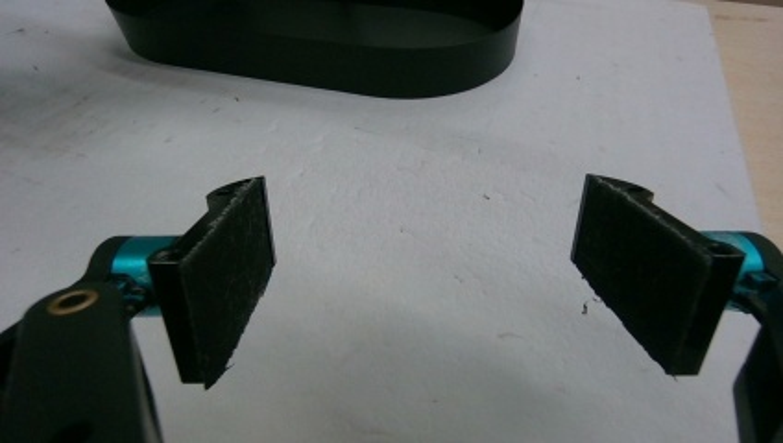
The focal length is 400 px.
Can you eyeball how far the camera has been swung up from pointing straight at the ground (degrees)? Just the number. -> 43
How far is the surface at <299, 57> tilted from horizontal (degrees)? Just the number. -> 89
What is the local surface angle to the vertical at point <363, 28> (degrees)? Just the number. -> 89
